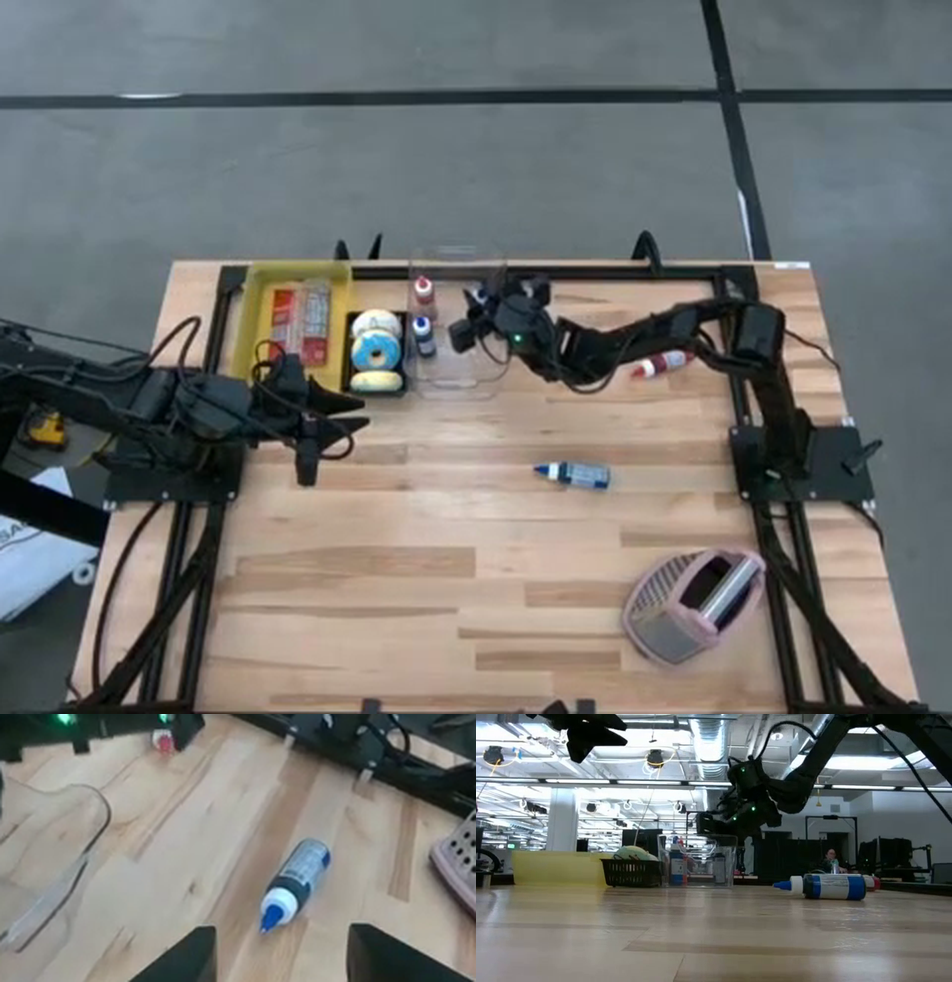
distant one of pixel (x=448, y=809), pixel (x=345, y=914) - Pixel (x=448, y=809)
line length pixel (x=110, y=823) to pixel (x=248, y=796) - 16.7 cm
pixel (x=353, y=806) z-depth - 65.6 cm
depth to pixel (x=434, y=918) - 54.0 cm
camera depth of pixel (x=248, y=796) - 60.5 cm
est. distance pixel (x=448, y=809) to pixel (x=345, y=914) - 29.8 cm
